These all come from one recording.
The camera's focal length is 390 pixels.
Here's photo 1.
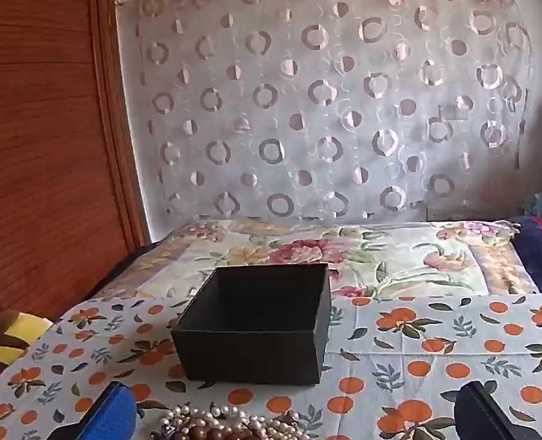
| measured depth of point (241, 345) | 30 cm |
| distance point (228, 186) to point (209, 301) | 197 cm |
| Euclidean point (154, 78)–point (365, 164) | 137 cm |
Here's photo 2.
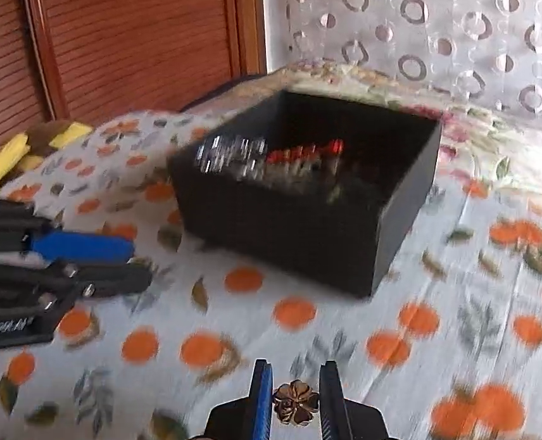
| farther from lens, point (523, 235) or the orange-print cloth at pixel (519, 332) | Point (523, 235) |
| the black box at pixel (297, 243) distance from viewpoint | 19 cm |
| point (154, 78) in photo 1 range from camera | 224 cm |
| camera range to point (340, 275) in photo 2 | 19 cm |
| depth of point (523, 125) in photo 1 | 181 cm |
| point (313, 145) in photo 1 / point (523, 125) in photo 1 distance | 121 cm |
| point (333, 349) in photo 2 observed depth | 17 cm |
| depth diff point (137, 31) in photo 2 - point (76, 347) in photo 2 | 78 cm |
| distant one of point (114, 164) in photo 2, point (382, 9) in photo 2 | Point (382, 9) in photo 2 |
